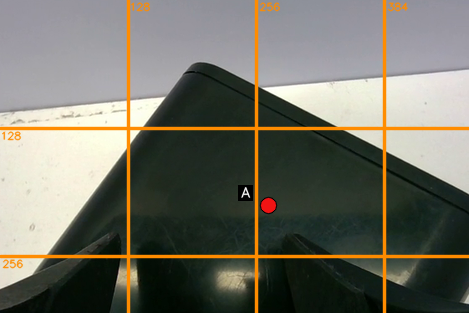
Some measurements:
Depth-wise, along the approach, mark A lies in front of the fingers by 1.9 centimetres.
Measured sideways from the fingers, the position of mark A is 3.3 centimetres to the right.
